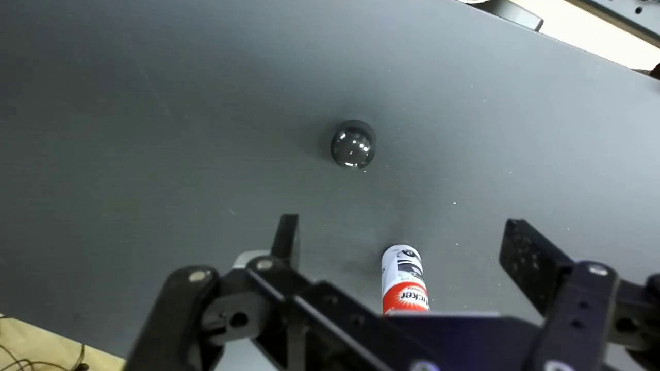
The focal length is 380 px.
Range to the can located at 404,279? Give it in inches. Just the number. 17.5
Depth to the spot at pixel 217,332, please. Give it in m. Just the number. 0.112
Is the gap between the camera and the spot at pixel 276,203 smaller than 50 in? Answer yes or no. Yes.
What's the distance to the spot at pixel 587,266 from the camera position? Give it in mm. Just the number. 117
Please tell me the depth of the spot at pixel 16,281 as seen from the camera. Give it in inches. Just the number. 24.3
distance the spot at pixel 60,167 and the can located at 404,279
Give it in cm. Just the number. 49.3
